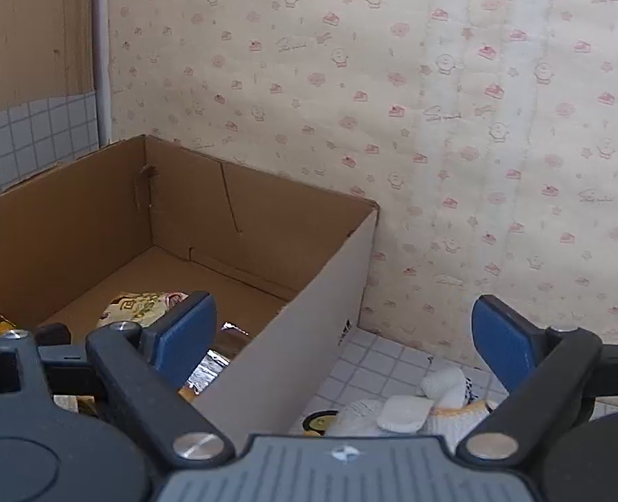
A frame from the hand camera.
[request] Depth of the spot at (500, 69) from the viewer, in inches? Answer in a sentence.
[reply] Along the camera's viewing axis, the spot at (500, 69) is 10.2 in out.
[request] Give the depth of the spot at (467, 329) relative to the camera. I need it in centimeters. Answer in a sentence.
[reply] The range from the camera to the spot at (467, 329) is 36.3 cm.
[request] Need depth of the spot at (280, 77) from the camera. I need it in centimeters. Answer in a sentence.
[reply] Looking through the camera, the spot at (280, 77) is about 33.0 cm away.
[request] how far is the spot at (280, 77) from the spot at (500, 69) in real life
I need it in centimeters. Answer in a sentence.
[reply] The real-world distance between the spot at (500, 69) and the spot at (280, 77) is approximately 15.0 cm.
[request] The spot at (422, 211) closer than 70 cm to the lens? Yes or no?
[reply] Yes.
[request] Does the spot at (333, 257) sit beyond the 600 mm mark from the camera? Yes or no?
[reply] No.
